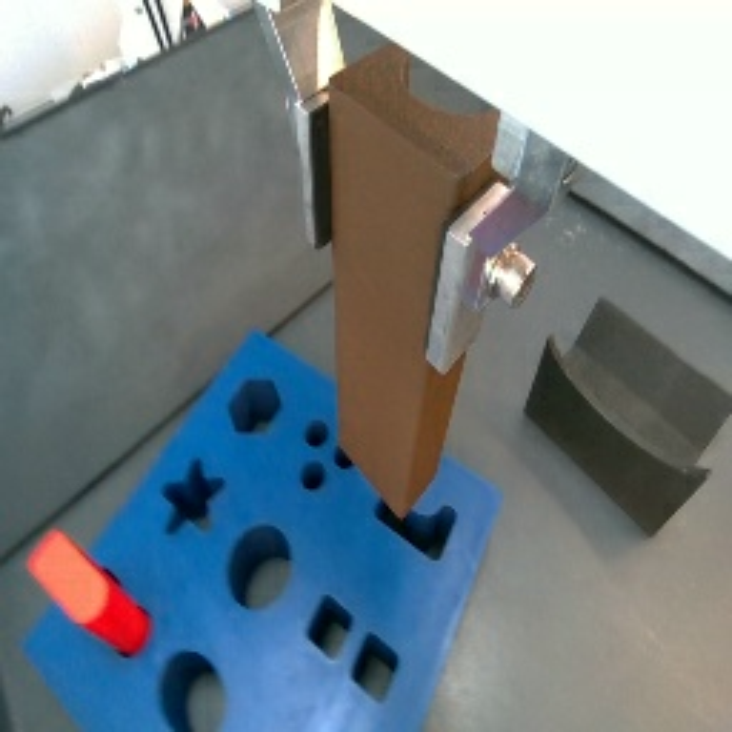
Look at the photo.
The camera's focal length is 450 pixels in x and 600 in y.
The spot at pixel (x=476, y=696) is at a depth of 298 mm.
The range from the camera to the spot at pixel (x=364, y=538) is 300 mm.
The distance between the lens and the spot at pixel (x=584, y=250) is 488 mm.
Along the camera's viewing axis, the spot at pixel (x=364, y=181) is 136 mm out.
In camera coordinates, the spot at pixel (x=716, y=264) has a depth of 442 mm.
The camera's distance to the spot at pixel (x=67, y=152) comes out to 364 mm.
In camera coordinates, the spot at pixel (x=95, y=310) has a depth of 377 mm.
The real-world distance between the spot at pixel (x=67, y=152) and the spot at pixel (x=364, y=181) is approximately 343 mm.
